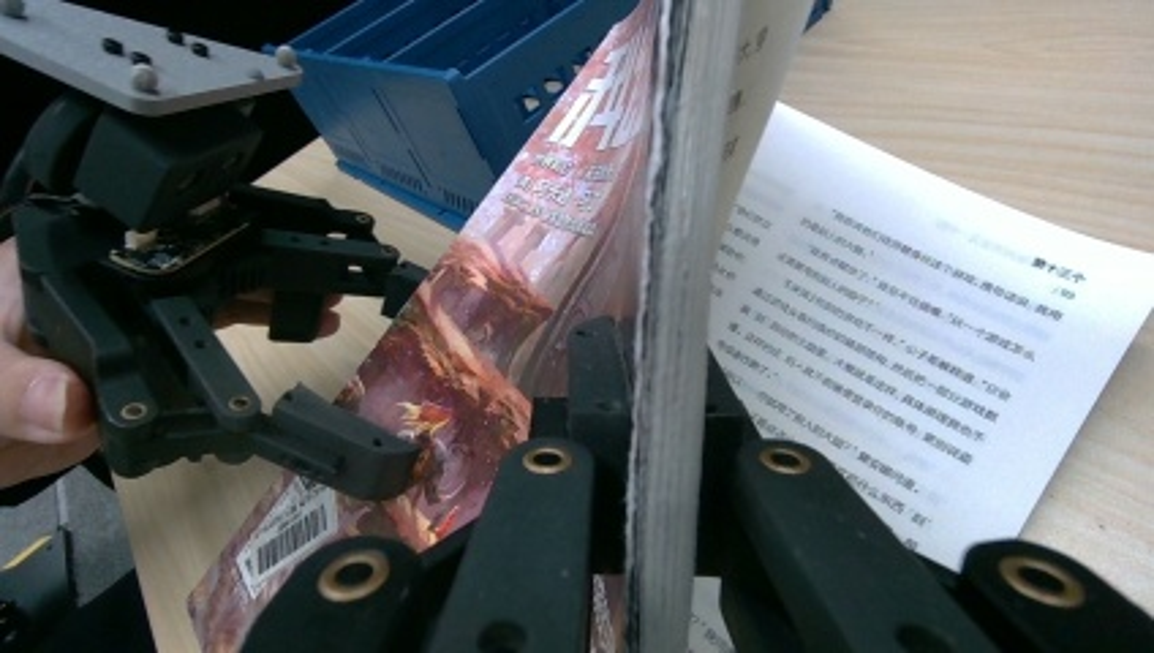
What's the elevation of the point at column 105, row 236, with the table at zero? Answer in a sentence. It's 0.111 m up.
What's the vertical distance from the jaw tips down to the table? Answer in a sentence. The drop is 0.083 m.
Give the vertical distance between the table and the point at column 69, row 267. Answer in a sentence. Its height is 0.111 m.
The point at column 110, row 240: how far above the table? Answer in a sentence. Its height is 0.110 m.
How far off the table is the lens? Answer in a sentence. The camera is at 0.165 m.
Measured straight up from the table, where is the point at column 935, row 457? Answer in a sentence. Its height is 0.000 m.
